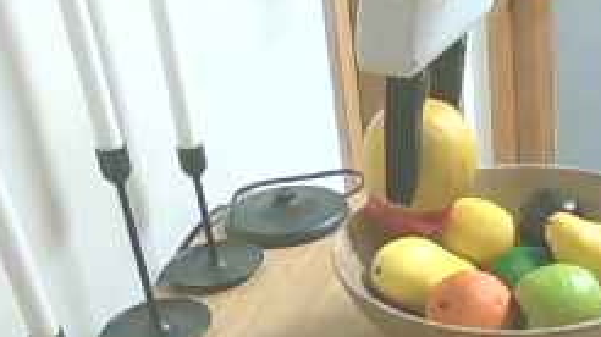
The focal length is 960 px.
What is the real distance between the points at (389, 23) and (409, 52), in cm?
1.9
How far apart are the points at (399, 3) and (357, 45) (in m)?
0.035
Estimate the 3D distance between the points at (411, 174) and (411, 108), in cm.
4.9
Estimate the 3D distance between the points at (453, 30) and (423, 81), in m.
0.042
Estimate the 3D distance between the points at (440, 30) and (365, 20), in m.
0.064
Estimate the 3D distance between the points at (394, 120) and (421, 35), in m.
0.078
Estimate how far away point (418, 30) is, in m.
0.546
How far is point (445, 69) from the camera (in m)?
0.680
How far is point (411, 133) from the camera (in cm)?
62.1
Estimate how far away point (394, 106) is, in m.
0.612
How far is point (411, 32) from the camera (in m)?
0.538
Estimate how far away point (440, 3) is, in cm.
57.8
